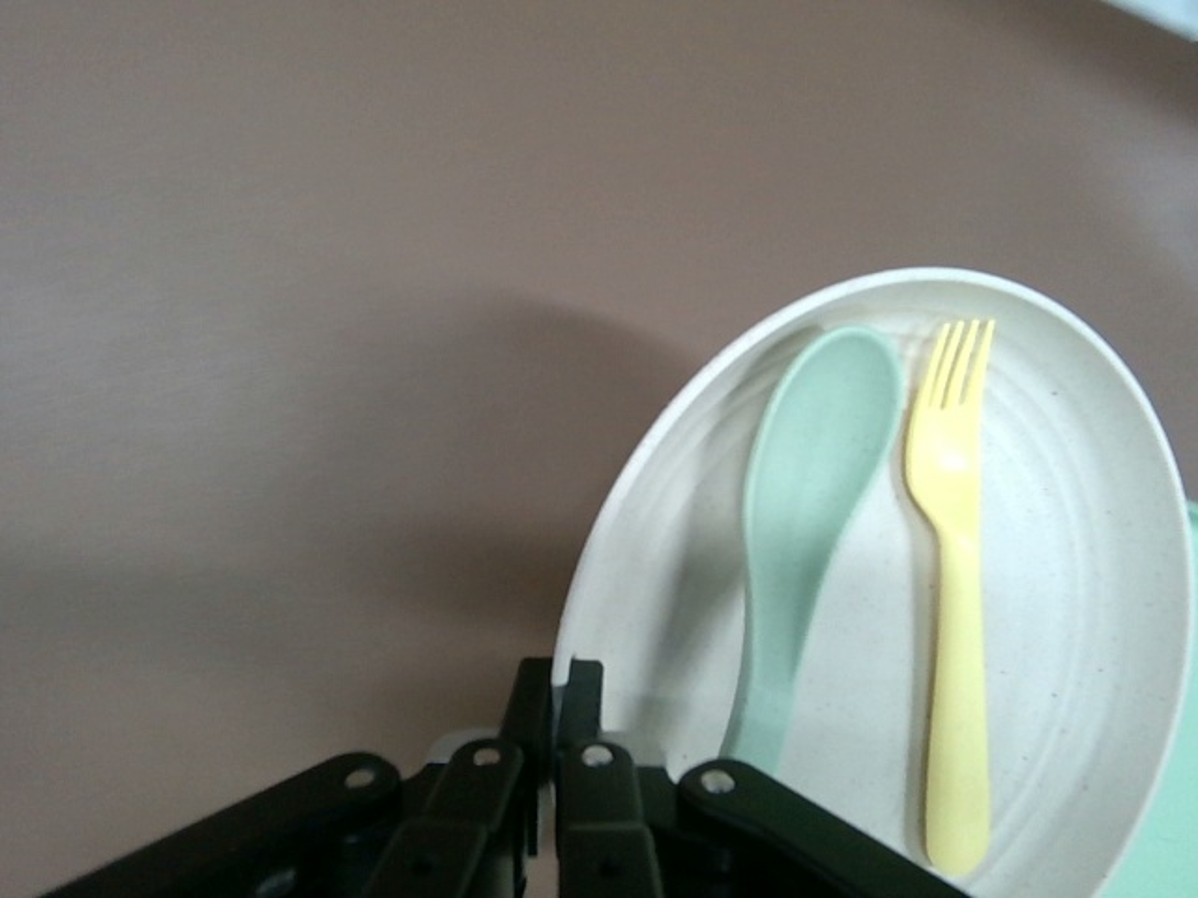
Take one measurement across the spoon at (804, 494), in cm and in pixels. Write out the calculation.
Actual size ≈ 8.5 cm
Edges: (739, 675), (864, 328)
Apparent size = √((864 - 739)² + (675 - 328)²) = 369 px
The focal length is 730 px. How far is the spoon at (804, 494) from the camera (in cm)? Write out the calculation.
Depth = focal length × actual size / apparent size = 730 × 8.5 / 369 = 16.8 cm
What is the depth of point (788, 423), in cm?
16.4
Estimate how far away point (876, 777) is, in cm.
19.1
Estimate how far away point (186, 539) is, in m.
0.235
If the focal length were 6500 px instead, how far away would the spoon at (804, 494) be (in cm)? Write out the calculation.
Depth = focal length × actual size / apparent size = 6500 × 8.5 / 369 = 149.7 cm
